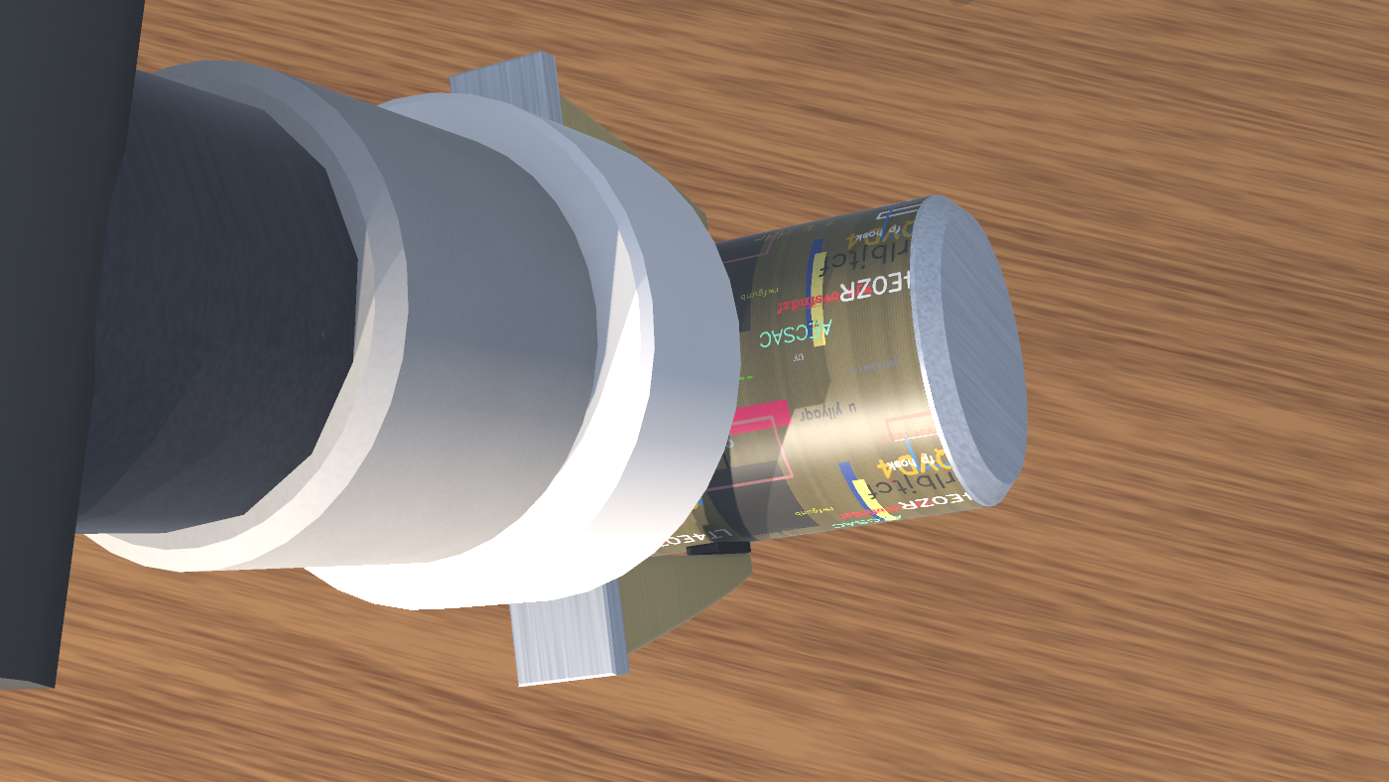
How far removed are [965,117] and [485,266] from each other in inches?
14.63

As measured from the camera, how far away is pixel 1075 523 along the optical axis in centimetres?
57.4

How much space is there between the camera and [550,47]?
24.11 inches

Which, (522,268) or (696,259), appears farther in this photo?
(696,259)

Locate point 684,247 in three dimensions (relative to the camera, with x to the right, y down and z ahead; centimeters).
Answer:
(-0.2, -2.3, 30.6)

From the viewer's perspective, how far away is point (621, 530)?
301mm

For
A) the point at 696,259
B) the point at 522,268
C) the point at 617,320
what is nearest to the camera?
the point at 522,268

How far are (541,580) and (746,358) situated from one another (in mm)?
93

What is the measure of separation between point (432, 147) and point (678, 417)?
62 mm

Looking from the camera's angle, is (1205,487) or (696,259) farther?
(1205,487)

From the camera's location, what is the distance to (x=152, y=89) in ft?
0.724

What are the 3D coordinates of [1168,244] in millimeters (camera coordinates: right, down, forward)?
(150, -46, 592)

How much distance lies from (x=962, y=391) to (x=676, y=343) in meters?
0.092

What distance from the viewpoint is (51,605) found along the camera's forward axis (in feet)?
0.606

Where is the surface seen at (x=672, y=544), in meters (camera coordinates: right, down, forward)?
(-0.005, 0.033, 0.405)

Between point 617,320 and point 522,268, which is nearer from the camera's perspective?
point 522,268

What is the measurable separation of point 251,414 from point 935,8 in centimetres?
42.8

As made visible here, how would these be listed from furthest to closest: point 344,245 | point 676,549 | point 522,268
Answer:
point 676,549, point 522,268, point 344,245

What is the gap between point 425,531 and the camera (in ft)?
0.885

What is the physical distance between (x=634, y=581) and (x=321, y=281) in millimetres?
131

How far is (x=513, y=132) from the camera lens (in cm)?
29.7

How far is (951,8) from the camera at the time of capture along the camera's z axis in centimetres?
61.1

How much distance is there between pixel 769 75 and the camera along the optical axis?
0.608 m
